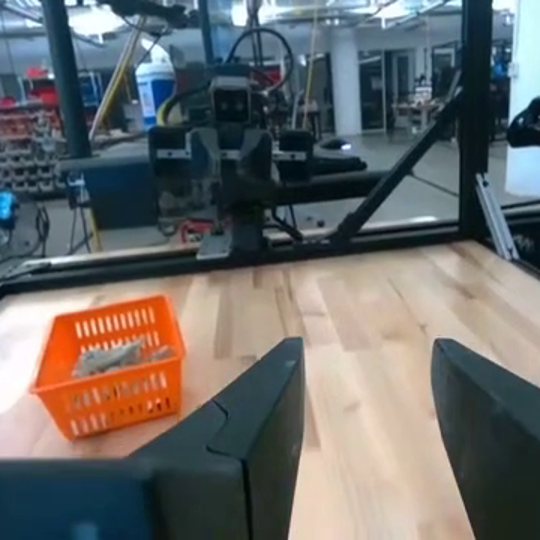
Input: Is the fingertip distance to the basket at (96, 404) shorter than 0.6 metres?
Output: yes
